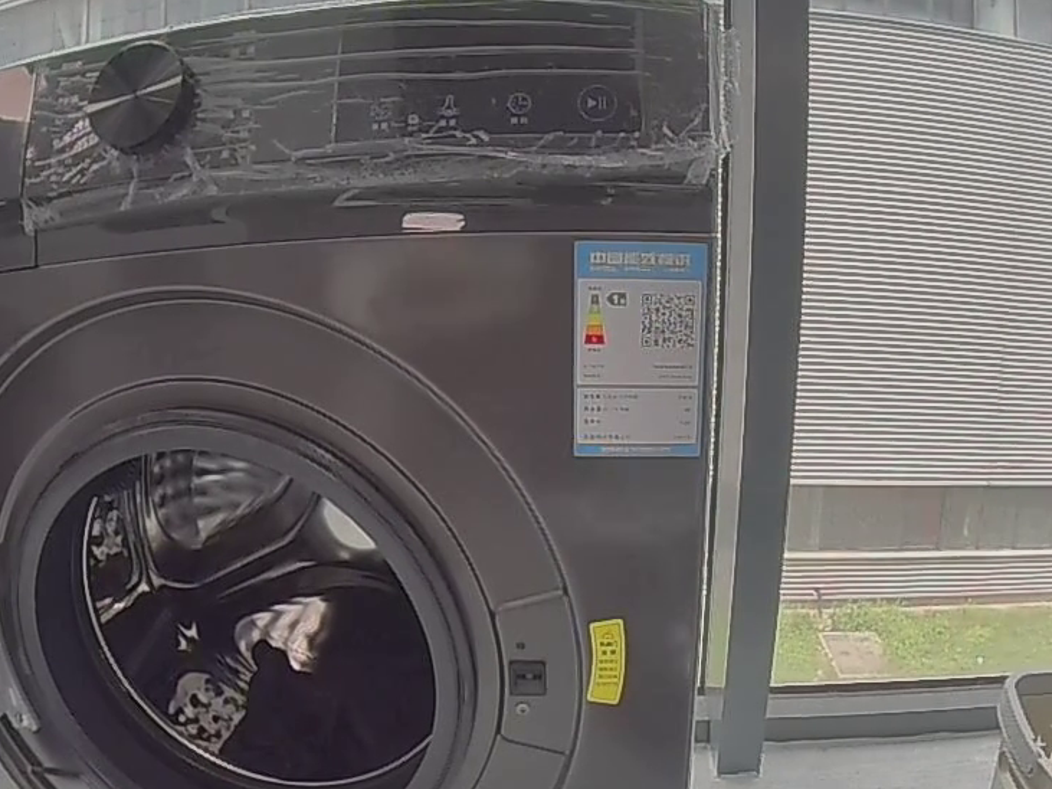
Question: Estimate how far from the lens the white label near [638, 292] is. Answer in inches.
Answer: 14.5

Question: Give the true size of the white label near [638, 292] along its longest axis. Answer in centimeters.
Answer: 11.0

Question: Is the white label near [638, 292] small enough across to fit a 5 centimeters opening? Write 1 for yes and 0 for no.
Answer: 0

